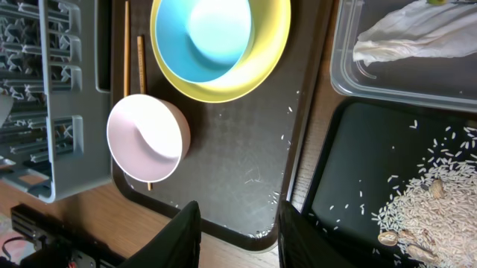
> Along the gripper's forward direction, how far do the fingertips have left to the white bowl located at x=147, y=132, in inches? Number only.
10.3
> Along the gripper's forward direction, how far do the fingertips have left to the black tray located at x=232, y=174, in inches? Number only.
8.2
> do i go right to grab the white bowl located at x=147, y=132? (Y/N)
N
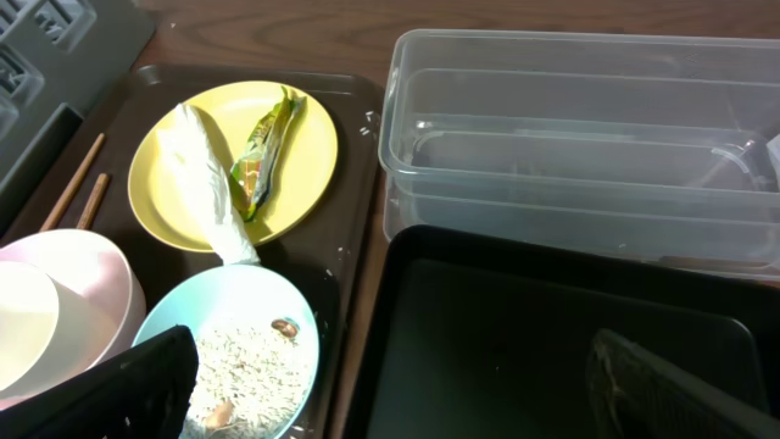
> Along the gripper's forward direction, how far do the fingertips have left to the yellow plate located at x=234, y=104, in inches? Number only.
13.0
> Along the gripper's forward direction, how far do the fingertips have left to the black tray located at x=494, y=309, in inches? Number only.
6.5
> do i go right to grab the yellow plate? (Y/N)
N
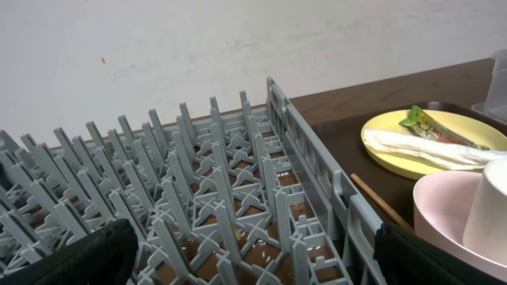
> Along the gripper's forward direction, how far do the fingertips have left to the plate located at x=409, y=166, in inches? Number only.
9.0
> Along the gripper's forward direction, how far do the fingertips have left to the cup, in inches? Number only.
3.2
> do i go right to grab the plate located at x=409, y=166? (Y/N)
Y
